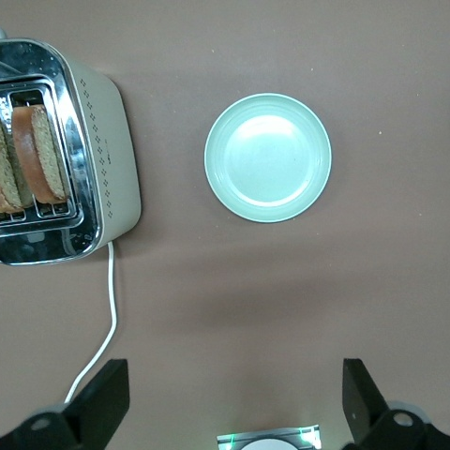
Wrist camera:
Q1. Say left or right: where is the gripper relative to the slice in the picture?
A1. right

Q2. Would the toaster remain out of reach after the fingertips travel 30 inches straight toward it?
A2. Nope.

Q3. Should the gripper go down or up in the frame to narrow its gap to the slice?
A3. up

